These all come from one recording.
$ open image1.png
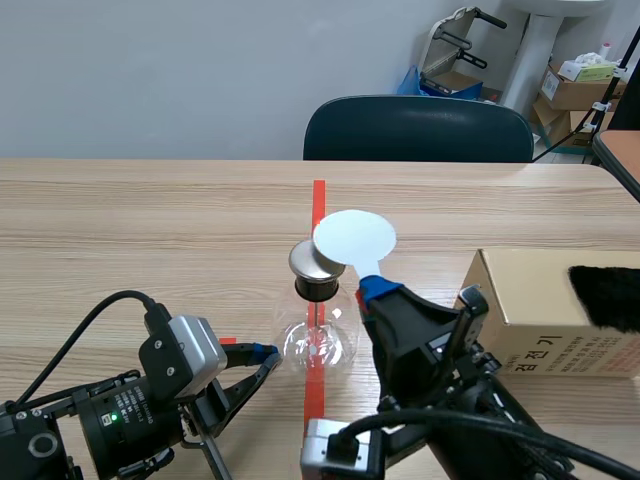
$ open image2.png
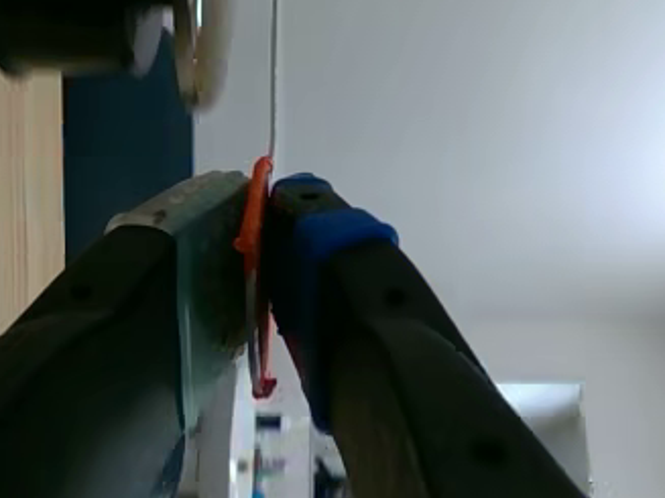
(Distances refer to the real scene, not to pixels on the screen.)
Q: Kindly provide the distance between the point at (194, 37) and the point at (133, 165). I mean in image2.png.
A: roughly 50 centimetres
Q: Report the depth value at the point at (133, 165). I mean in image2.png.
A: The camera is 61 centimetres from the point at (133, 165).
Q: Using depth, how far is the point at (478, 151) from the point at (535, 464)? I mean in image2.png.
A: About 185 centimetres apart.
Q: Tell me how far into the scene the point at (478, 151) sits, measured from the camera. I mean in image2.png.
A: I'd say 187 centimetres.
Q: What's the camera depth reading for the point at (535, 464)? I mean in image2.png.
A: Depth: 7 centimetres.
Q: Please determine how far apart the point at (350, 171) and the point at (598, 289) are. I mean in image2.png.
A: I get 112 centimetres.
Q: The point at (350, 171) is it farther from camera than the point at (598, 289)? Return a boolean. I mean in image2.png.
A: false
